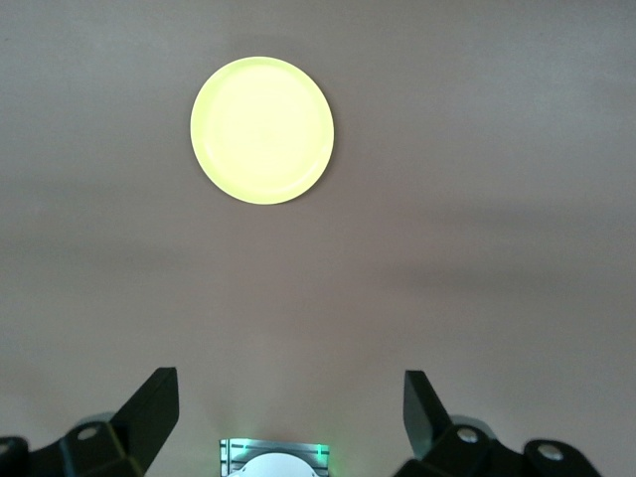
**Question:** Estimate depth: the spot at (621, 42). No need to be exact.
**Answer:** 47 centimetres

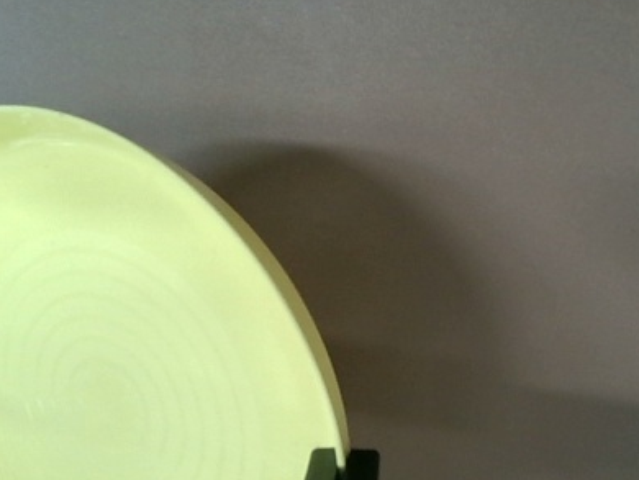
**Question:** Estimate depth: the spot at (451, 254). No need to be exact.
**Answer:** 21 centimetres

